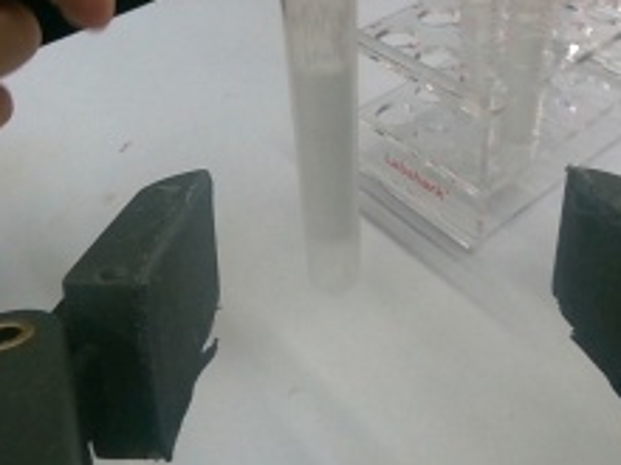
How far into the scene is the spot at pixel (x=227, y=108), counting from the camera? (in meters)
0.35 meters
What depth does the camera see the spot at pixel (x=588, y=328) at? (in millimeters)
92 millimeters
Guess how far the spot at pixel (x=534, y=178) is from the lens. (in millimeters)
260 millimeters
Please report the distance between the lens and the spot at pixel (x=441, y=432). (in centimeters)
20 centimeters
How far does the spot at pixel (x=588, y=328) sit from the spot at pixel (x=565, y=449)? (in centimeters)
12 centimeters
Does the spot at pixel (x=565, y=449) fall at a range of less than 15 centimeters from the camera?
No
